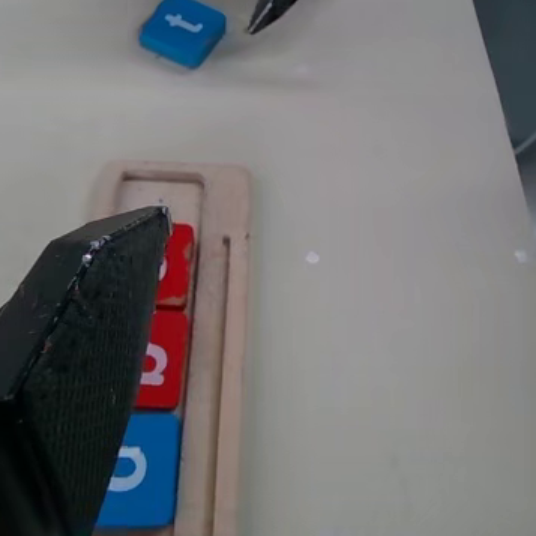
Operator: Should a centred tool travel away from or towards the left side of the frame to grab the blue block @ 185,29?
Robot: Towards.
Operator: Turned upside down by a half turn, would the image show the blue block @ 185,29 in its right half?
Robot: Yes.
